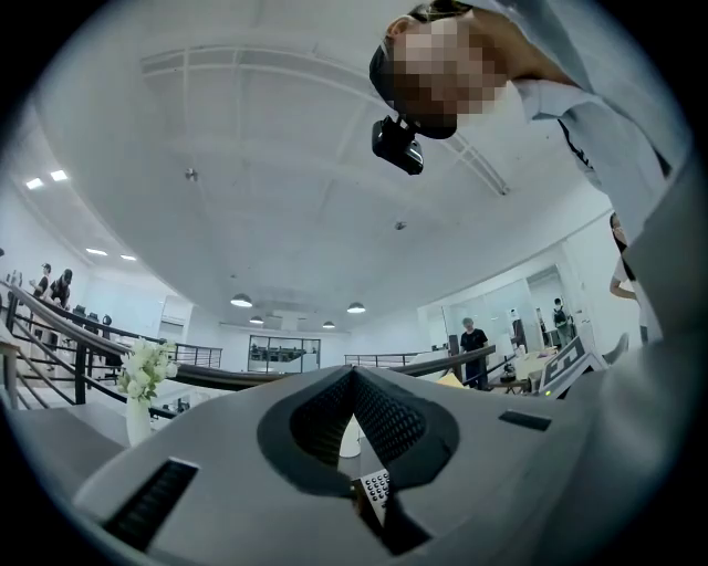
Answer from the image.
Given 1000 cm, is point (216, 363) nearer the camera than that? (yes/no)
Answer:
yes
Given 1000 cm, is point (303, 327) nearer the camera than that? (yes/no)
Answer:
yes
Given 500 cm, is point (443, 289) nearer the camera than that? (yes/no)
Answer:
yes
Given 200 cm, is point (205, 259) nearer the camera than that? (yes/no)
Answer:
no
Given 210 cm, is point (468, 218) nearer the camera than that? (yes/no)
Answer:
no
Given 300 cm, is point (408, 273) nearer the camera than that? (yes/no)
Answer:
no
